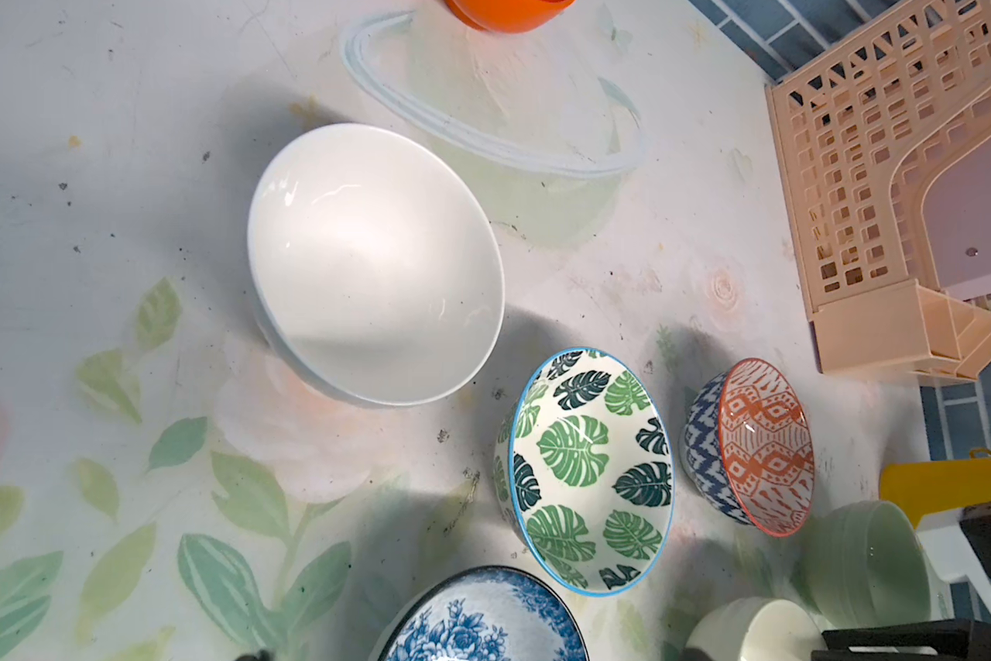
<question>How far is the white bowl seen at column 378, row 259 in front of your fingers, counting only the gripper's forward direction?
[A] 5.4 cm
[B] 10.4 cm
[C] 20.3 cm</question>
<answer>[C]</answer>
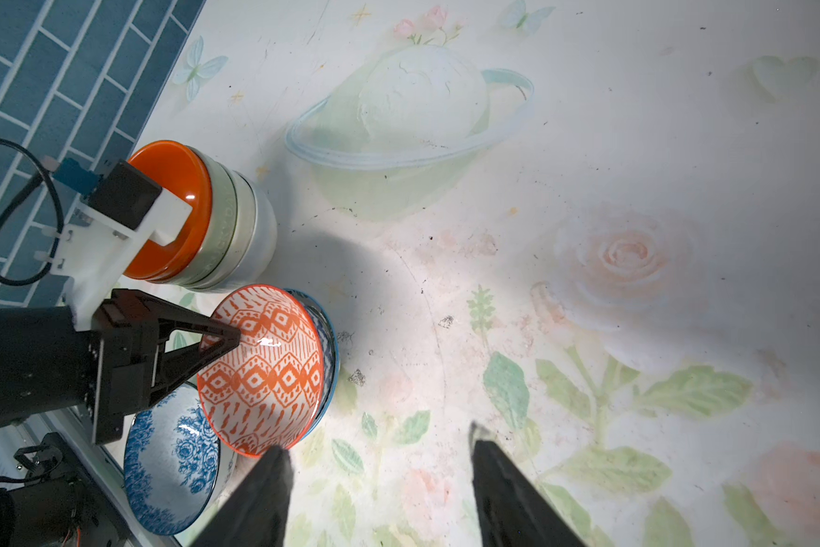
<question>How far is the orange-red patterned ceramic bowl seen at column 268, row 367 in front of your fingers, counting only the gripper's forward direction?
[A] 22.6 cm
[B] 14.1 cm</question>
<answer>[B]</answer>
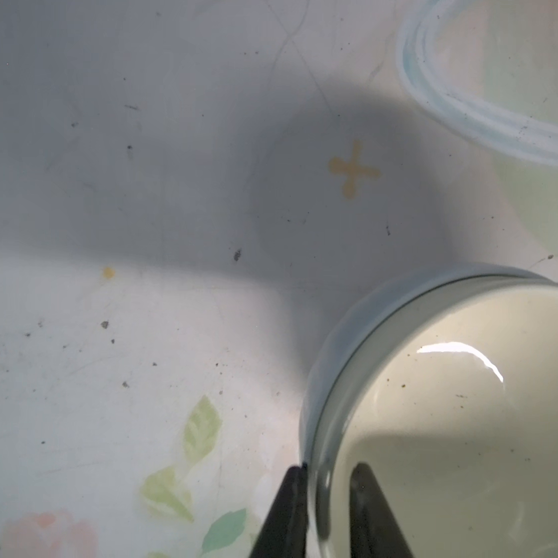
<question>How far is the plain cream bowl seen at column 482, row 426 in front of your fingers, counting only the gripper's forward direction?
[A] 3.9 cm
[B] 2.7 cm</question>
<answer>[A]</answer>
